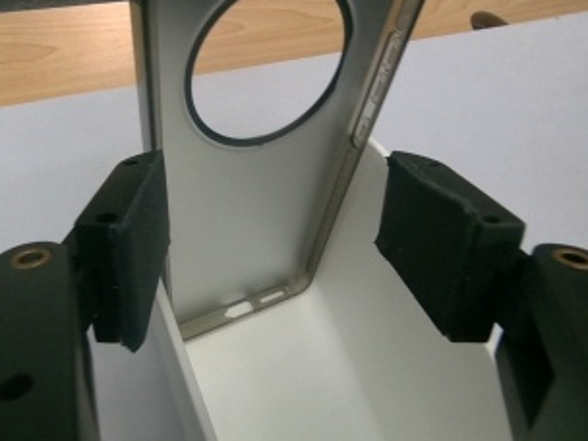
I want the one farther from the camera, the point at (532, 188) or the point at (211, 14).
Answer:
the point at (532, 188)
Could you check if the point at (550, 209) is closer to the camera than 15 centimeters?
Answer:
no
how far is the point at (113, 422) from the point at (211, 14) in real life
(in centimetres)
Answer:
16.9 centimeters
Which is closer: the point at (113, 422), the point at (430, 53)?
Answer:
the point at (113, 422)
Would the point at (176, 217) be more than 30 centimeters from the camera in this shot?
Answer:
no
Give the depth of the point at (382, 136) relative to the camera. (in centimetres)
Answer:
29.8 centimeters
